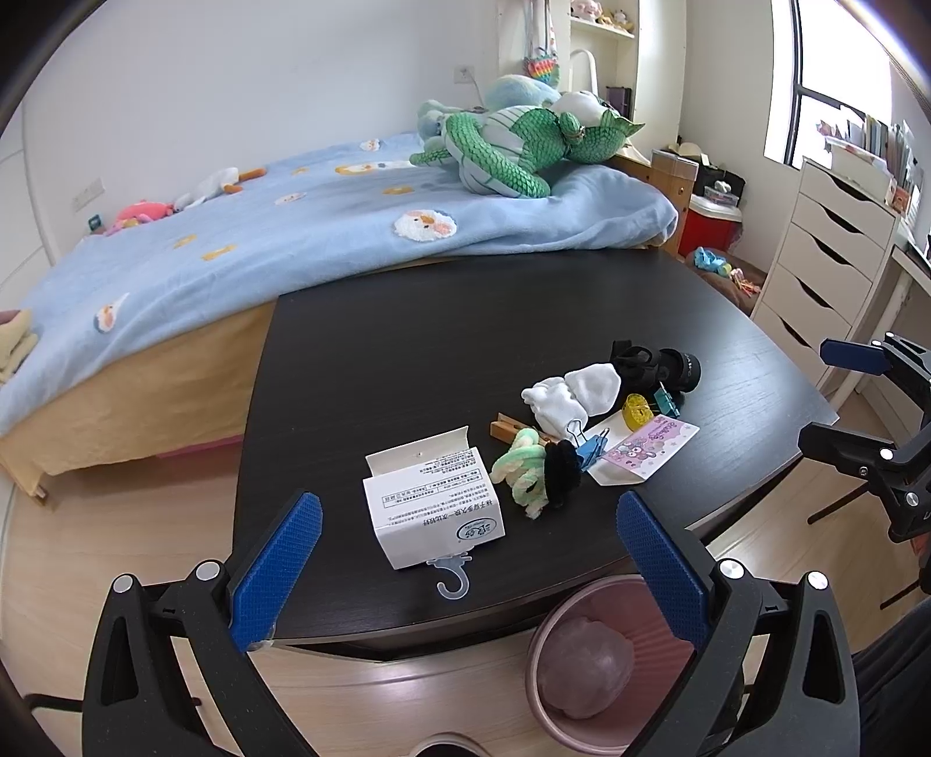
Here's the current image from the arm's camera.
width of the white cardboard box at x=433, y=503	0.065 m
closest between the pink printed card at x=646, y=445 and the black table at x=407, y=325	the pink printed card
